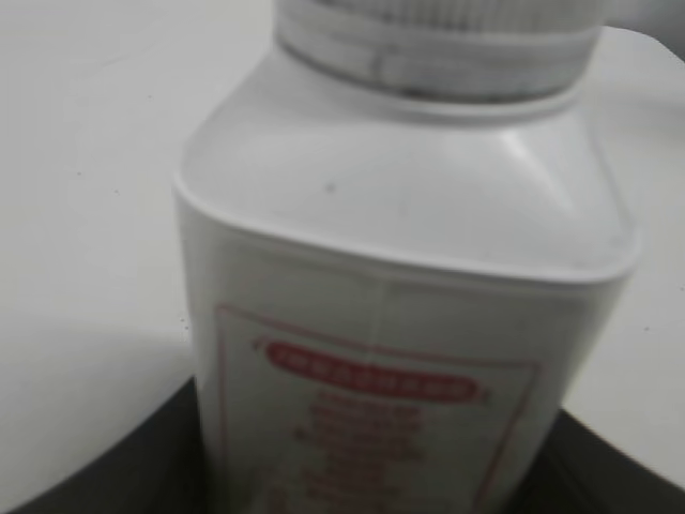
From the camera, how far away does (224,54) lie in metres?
0.319

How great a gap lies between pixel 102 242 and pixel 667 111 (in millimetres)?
321

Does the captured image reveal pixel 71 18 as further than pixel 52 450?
Yes

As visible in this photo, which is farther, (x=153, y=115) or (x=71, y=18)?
(x=71, y=18)

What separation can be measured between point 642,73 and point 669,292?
0.257 metres

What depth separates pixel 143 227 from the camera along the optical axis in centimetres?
18.1

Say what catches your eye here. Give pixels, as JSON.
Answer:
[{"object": "bottle", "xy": [396, 322]}]

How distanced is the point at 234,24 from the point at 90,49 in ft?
0.329

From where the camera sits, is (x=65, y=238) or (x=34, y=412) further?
(x=65, y=238)

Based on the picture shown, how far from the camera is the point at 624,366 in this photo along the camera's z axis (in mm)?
154

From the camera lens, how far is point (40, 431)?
120 mm

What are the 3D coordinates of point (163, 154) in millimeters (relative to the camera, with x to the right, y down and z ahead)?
(-75, -35, 221)

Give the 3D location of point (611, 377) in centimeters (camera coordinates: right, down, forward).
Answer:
(7.6, 3.9, 15.0)

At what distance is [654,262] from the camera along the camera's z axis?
19.6cm

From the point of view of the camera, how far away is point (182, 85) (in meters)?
0.278

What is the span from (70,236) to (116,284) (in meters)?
0.030

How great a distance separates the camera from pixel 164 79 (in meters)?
0.282

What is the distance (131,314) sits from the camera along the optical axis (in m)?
0.150
